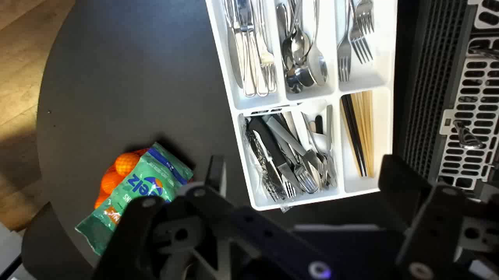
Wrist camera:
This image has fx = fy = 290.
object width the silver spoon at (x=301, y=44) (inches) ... 1.3
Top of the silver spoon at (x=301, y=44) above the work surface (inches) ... 0.6
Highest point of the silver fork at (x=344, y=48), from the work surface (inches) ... 0.7
